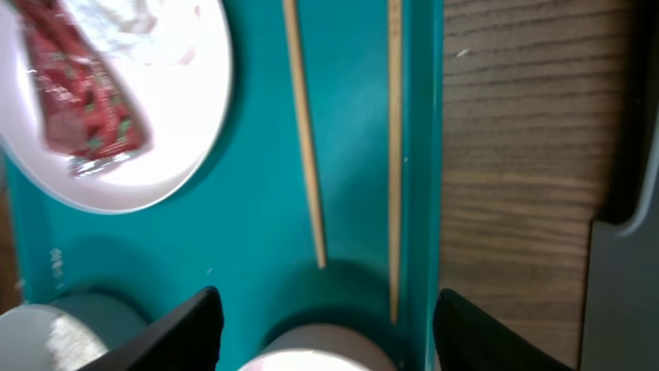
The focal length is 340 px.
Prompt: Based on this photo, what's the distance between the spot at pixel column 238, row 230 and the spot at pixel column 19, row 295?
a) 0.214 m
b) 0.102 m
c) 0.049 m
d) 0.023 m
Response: a)

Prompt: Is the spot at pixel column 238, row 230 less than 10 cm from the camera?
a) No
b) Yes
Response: a)

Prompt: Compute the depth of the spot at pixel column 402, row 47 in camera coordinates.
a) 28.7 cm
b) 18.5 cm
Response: b)

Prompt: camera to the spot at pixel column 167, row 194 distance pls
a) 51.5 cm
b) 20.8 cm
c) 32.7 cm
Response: b)

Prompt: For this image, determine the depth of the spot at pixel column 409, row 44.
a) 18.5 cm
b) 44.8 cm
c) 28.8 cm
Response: a)

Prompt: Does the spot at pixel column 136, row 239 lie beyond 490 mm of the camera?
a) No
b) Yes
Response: a)

